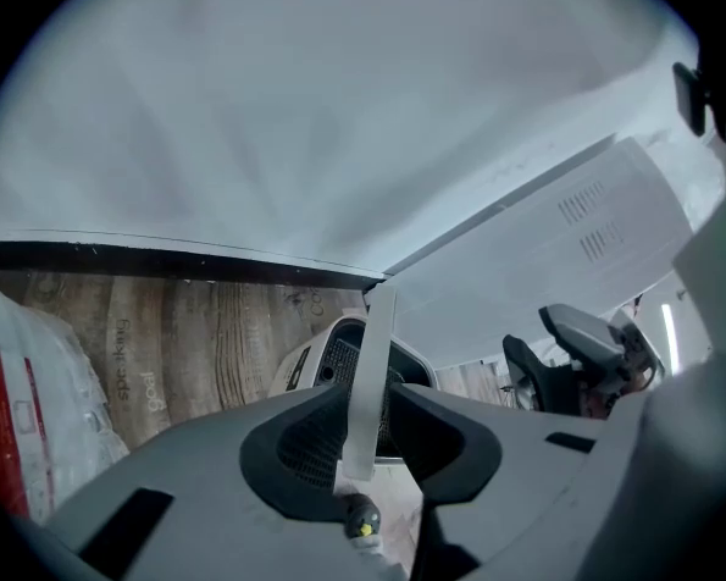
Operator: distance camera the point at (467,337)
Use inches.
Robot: 14.0 inches.
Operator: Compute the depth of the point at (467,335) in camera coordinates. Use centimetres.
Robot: That's 35.6 centimetres.
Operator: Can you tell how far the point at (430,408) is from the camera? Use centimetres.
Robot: It's 6.6 centimetres away.
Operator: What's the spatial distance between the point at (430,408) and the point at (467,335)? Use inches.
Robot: Around 13.9 inches.
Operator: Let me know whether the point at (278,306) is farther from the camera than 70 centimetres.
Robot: No.
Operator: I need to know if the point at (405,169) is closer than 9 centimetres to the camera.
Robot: No.
